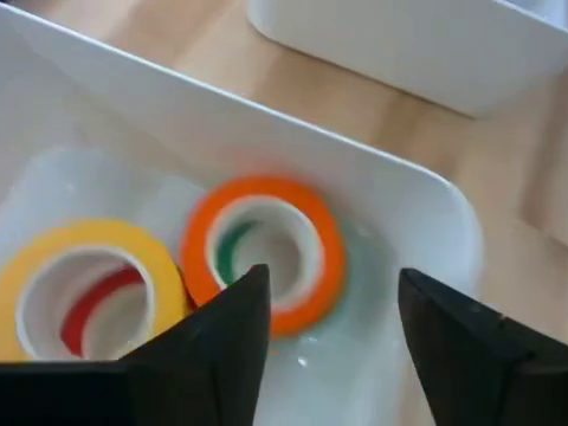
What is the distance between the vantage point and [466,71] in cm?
22.4

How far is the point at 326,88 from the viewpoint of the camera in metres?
0.25

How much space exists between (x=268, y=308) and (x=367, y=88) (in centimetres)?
20.0

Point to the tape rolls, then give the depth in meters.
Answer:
[264,253], 0.183 meters

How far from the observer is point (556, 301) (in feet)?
0.78

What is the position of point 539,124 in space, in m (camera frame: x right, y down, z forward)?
(0.201, -0.069, 0.291)

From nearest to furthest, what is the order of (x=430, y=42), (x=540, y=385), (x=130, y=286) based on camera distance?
(x=540, y=385)
(x=130, y=286)
(x=430, y=42)

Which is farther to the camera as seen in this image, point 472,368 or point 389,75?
point 389,75

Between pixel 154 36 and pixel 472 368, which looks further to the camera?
pixel 154 36

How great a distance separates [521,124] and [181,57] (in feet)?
0.83

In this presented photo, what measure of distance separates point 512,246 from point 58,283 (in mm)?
255

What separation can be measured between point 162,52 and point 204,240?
146 millimetres

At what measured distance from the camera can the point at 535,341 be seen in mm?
62

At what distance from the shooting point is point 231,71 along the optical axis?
246 mm

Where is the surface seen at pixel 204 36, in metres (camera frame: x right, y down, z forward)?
(-0.053, -0.117, 0.257)

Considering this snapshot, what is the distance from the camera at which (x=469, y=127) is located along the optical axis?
0.26 meters

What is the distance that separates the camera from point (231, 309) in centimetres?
7.6

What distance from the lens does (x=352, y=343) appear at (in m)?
0.19
